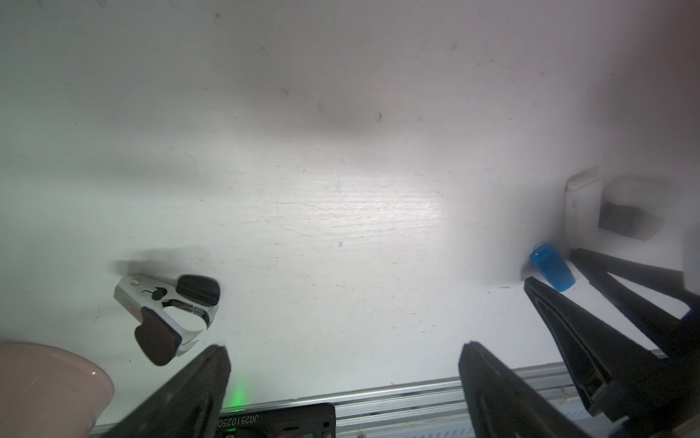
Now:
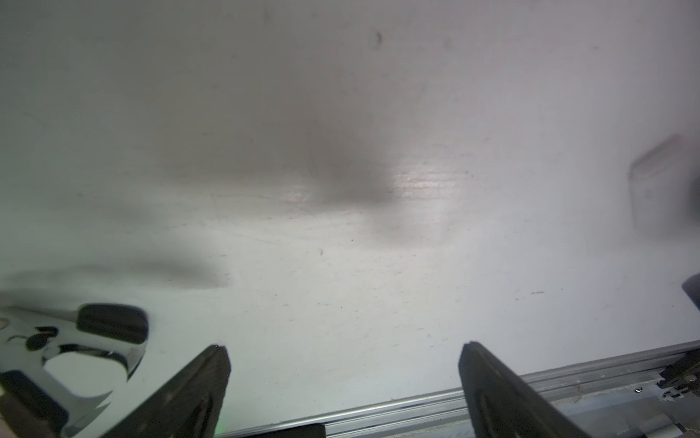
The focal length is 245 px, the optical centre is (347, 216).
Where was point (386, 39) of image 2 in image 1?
[384, 116]
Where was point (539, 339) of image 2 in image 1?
[515, 333]
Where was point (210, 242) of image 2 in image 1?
[270, 233]
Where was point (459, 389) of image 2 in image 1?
[453, 381]
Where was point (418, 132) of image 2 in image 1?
[404, 166]
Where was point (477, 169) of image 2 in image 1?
[445, 190]
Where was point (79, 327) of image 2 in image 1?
[177, 291]
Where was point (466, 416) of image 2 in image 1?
[460, 411]
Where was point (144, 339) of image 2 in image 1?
[216, 303]
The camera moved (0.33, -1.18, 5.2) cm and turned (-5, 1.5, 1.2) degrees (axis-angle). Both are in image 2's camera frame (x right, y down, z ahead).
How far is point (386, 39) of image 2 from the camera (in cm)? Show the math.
Same point in image 1: (384, 116)
Lens distortion: small, but non-square pixels can throw off triangulation
Estimated depth: about 7.1 cm
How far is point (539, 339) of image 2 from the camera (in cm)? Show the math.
Same point in image 1: (515, 333)
Lens distortion: small, but non-square pixels can throw off triangulation
Estimated depth: about 19.7 cm
